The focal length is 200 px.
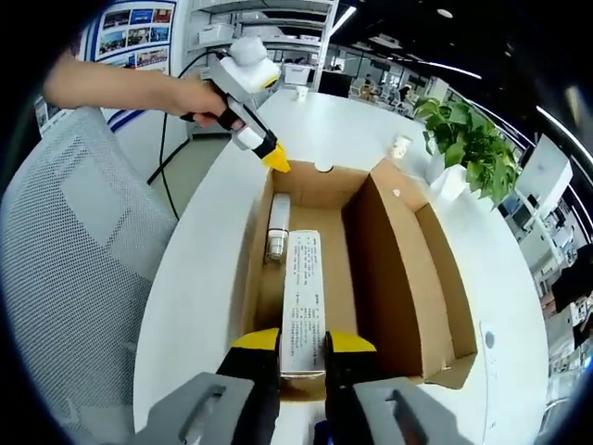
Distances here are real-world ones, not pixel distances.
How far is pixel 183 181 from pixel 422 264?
184.4cm

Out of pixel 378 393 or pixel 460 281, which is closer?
pixel 378 393

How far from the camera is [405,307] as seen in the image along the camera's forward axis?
17.1 centimetres

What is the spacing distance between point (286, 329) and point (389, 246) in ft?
0.54

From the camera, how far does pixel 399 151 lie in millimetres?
562

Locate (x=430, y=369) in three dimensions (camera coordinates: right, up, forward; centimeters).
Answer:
(12.3, -12.7, 12.8)

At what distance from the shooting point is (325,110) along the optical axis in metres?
0.81

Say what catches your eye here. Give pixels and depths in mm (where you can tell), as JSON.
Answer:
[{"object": "white cap", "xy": [276, 227], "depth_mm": 266}, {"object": "grey mesh chair", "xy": [74, 241]}, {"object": "box", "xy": [394, 269], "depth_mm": 203}, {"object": "long white printed carton", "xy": [301, 287], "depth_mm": 127}]

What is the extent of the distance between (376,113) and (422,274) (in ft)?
4.09

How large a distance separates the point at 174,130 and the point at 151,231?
2153 millimetres

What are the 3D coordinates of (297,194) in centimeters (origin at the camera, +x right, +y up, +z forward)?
(-1.0, 7.4, 31.8)

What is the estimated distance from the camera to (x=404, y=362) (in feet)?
0.47

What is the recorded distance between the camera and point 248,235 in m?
0.29

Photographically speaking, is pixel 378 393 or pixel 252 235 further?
pixel 252 235

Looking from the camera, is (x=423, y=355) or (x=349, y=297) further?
(x=349, y=297)

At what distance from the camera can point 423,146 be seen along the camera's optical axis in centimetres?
80.5

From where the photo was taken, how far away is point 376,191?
265 millimetres

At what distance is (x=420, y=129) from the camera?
110.7cm
